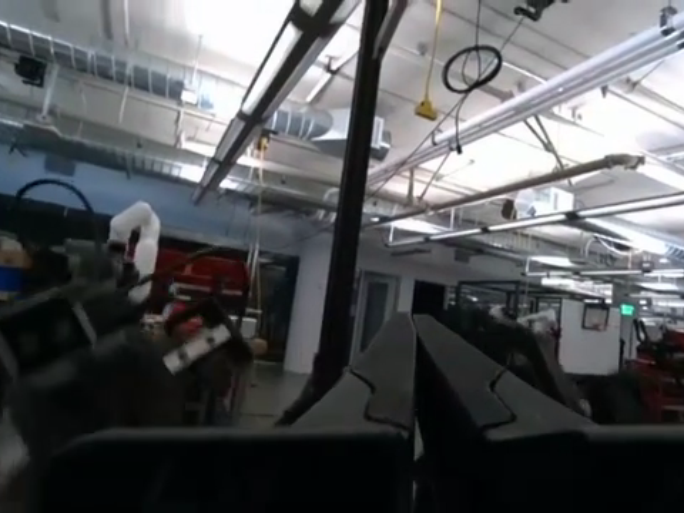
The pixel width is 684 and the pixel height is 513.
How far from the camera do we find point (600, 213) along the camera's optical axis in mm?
4671

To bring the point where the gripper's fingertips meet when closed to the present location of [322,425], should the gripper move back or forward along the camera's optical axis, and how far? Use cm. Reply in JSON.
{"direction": "back", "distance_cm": 5.0}

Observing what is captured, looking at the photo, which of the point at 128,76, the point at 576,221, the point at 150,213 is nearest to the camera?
the point at 150,213

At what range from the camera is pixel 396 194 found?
5619 millimetres

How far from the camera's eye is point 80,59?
377.5 cm

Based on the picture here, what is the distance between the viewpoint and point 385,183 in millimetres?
5301

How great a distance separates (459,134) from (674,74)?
1.670 m

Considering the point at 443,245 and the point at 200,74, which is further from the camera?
the point at 443,245

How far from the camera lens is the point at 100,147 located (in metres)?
4.977

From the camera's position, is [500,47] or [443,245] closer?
[500,47]

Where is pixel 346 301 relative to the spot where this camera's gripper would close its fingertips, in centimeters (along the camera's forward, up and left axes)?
(65.7, -5.4, 0.8)

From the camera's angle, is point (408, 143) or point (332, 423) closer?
point (332, 423)

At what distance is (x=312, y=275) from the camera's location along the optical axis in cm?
587.2

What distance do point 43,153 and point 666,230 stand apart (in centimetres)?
707.5

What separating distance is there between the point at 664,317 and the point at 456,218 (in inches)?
102.10

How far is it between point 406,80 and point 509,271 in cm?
293.3

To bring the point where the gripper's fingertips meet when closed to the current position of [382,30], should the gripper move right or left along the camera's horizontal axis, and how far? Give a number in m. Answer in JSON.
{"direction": "right", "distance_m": 0.055}

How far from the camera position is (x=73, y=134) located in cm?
474.7

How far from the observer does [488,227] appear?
18.292ft

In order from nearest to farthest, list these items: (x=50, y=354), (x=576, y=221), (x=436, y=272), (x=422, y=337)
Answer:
(x=422, y=337) < (x=50, y=354) < (x=576, y=221) < (x=436, y=272)

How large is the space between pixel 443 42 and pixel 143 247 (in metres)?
2.587

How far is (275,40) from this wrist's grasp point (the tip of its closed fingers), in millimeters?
2431

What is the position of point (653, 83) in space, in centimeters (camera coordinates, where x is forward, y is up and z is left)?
(346.6, 136.4, -245.0)

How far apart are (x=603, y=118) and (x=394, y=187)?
7.635 ft

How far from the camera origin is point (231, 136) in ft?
12.304

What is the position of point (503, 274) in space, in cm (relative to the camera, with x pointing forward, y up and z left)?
(571.4, -22.6, -204.6)

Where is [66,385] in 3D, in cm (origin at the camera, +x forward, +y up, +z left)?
(23.0, -6.3, 13.4)
